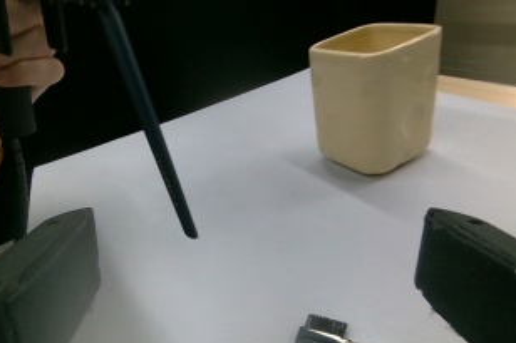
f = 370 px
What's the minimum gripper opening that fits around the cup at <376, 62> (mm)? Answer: Probably around 98 mm.
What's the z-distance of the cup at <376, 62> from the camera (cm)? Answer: It's 26 cm away.
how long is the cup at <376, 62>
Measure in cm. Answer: About 14 cm.
